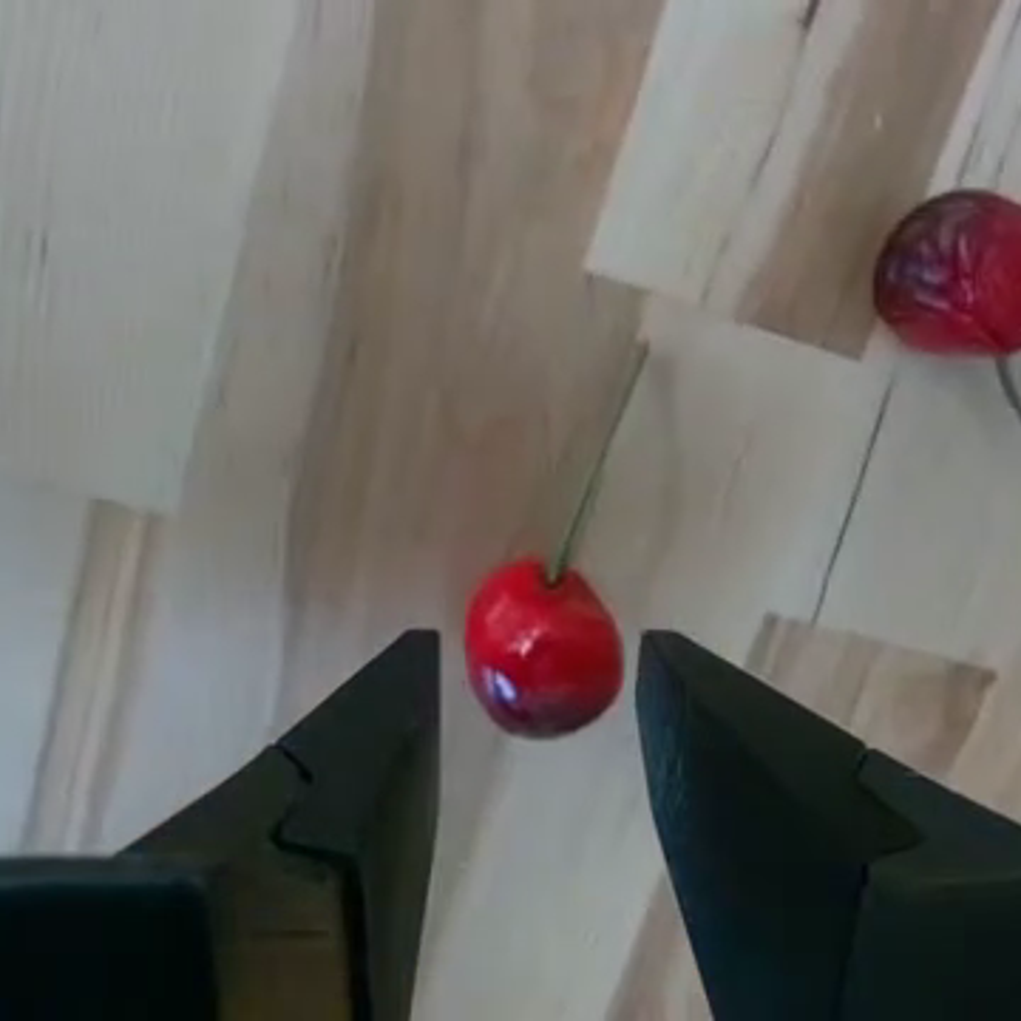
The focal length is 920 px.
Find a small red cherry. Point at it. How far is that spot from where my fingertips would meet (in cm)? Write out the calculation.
Where the fingertips would meet: at (557, 679), depth ≈ 11.0 cm
Small red cherry: at (543, 650), depth ≈ 11.3 cm
Ahead = object depth − fingertip depth = 11.3 − 11.0 = 0.3 cm
Right of the fingertips ≈ -0.1 cm
Down from the fingertips ≈ -0.3 cm
Distance = √(ahead² + right² + down²) = √(0.3² + (-0.1)² + (-0.3)²) = 0.4 cm
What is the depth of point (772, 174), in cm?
12.2
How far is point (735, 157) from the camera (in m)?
0.121
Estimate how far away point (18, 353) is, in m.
0.115
